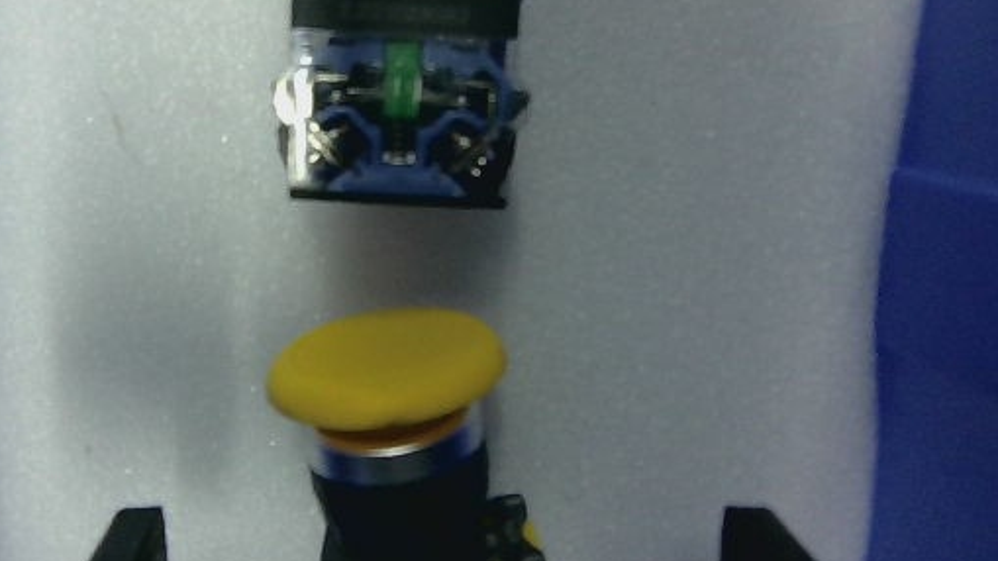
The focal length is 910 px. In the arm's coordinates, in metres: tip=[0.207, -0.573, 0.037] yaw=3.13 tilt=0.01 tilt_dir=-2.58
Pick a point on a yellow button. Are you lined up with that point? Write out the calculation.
Yellow button: at (408, 363)
Spot straight below the gripper: (452, 525)
Error right in the picture ≈ -0.007 m
Error up in the picture ≈ 0.032 m
Picture right, in the arm's axes = (cos(yaw), sin(yaw)) = (cos(3.13), sin(3.13)) = (-1.000, 0.012)
Picture up, in the arm's axes = (-sin(yaw), cos(yaw)) = (-0.012, -1.000)
Move = error right × picture right + error up × picture up = -0.007 × (-1.000, 0.012) + 0.032 × (-0.012, -1.000) = (0.007, -0.032) m
Target = tip + move = (0.207, -0.573) + (0.007, -0.032) = (0.214, -0.605) m
Distance to move = √(0.007² + (-0.032)²) = 0.033 m
Lined up (within 0.02 m)? 0.033 ≥ 0.02, so no
